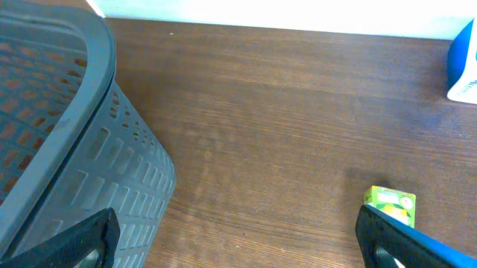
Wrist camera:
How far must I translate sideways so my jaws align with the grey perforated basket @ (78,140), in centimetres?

10cm to the left

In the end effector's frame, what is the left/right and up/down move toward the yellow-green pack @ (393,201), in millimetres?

206mm to the right and 148mm down

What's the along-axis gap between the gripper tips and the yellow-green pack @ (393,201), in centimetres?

Around 18cm

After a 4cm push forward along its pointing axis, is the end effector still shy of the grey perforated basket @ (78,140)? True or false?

True

